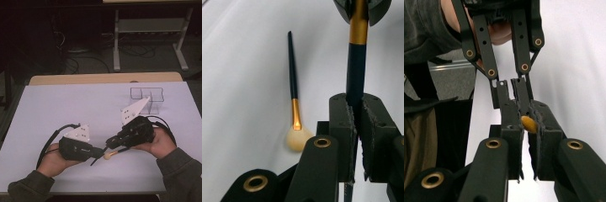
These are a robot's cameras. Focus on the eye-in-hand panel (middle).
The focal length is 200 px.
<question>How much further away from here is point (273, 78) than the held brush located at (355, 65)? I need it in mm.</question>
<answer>147 millimeters</answer>
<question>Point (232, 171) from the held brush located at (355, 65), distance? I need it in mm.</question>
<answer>152 millimeters</answer>
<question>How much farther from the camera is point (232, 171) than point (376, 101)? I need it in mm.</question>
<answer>94 millimeters</answer>
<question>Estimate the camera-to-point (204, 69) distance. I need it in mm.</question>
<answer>251 millimeters</answer>
